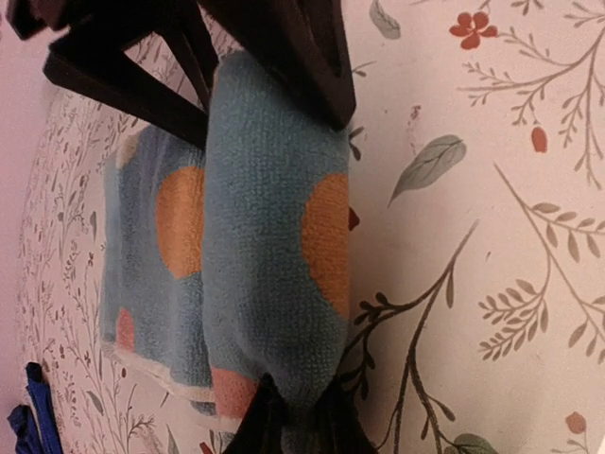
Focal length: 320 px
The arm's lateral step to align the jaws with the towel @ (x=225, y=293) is 2.0 cm to the left.
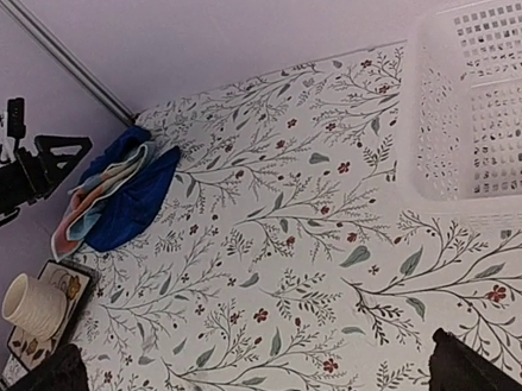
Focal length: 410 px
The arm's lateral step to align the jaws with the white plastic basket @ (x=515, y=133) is 27.3 cm to the right.
